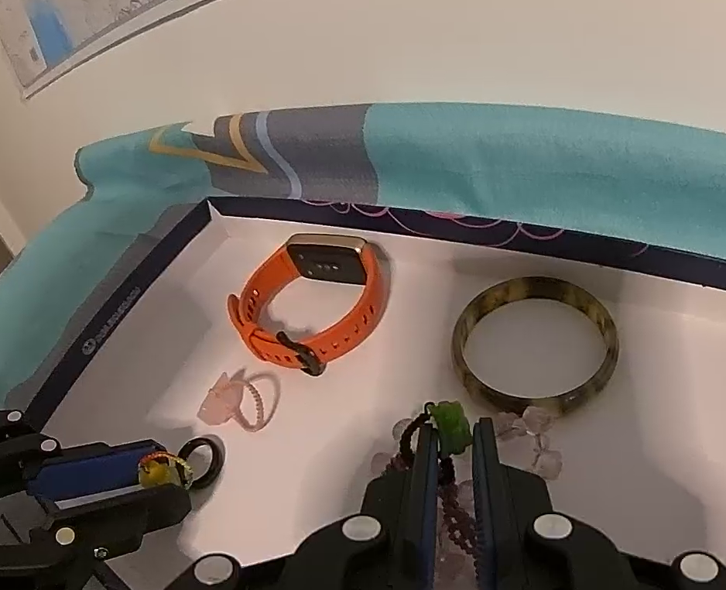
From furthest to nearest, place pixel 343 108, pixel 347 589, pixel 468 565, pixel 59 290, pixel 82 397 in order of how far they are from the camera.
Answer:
pixel 59 290, pixel 343 108, pixel 82 397, pixel 468 565, pixel 347 589

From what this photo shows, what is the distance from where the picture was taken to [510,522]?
0.078 meters

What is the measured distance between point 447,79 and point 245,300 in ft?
0.516

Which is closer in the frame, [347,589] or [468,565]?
[347,589]

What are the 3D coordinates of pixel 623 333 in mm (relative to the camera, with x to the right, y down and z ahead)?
(98, 14, 159)

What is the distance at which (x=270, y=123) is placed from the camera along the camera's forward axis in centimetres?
31.0

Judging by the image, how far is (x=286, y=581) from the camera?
6.6cm

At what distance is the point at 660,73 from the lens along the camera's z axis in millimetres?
172

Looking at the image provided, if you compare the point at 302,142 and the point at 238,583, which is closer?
the point at 238,583

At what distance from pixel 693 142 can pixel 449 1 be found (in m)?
0.140

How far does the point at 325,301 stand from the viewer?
0.221m

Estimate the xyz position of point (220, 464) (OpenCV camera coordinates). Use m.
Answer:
(-0.059, 0.065, 0.175)

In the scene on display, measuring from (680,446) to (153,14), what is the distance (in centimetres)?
43.9

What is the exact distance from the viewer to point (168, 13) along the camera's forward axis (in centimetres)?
30.4

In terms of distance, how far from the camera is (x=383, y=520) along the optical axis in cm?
8.6

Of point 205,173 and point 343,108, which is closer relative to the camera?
point 343,108

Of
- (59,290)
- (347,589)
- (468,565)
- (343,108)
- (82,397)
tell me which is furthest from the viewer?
(59,290)

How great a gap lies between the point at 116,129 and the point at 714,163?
535 mm

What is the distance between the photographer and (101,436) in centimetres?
20.5

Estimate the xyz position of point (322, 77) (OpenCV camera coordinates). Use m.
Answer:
(-0.031, -0.139, 0.282)

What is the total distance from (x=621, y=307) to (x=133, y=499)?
194 mm

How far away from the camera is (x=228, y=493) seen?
6.52 inches

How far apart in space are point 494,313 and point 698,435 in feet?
0.305
